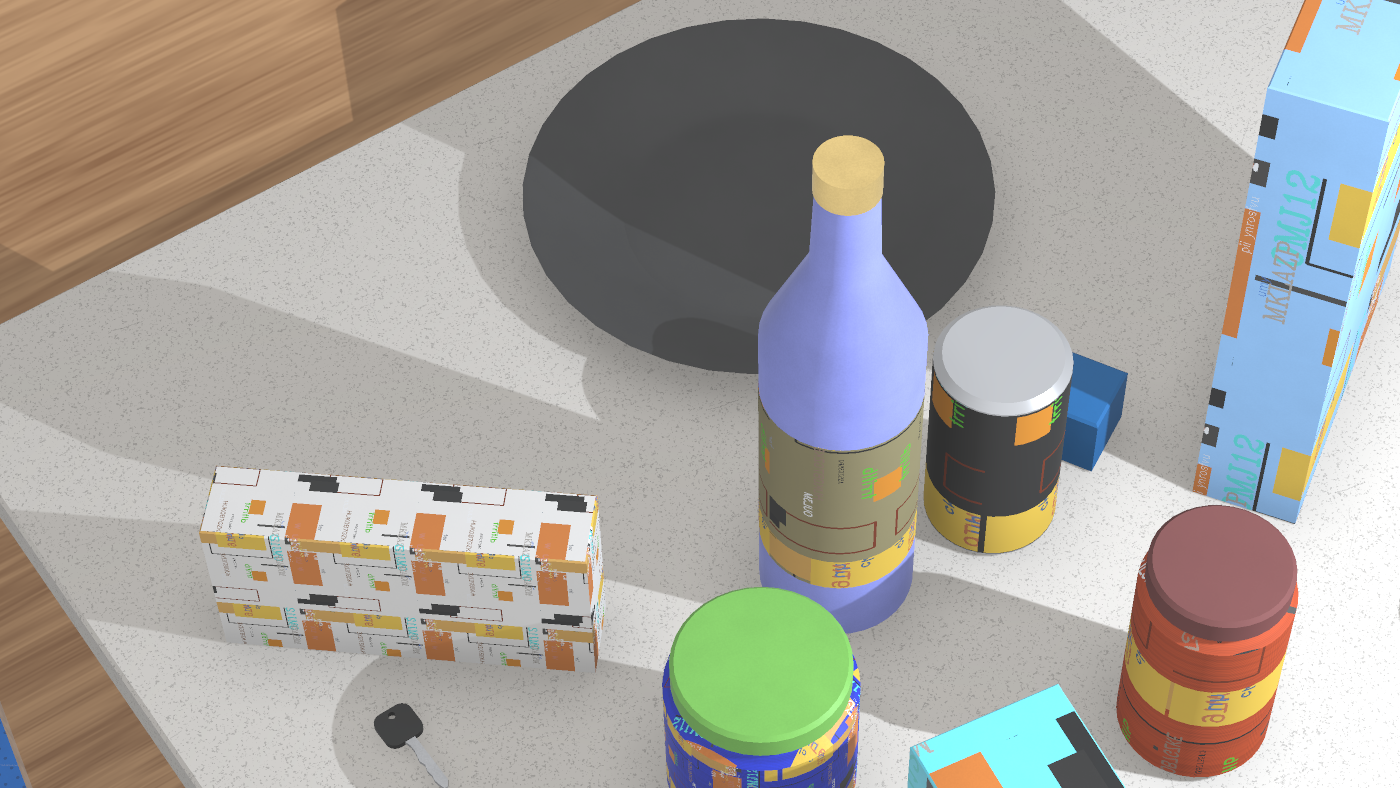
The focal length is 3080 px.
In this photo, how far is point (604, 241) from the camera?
164.7 centimetres

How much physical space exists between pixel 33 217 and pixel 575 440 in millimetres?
319

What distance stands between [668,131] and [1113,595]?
377mm

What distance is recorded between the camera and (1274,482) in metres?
1.52

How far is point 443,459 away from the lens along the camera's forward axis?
157.1 cm

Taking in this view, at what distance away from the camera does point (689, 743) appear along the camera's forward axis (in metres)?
1.37

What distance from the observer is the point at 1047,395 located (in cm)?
143.7

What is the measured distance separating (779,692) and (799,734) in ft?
0.07

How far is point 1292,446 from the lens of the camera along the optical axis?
149.1 centimetres

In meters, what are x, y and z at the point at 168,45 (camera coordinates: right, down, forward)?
(-0.278, -0.182, 1.612)

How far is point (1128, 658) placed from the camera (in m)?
1.42

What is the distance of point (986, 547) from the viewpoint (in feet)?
4.98

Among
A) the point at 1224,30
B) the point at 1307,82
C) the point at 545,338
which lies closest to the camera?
the point at 1307,82

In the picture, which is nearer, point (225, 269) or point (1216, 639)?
point (1216, 639)

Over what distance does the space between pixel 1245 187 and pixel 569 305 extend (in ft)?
1.23

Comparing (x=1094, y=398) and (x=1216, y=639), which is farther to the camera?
(x=1094, y=398)

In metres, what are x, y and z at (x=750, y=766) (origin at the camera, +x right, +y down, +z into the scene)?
(0.022, 0.165, 1.364)
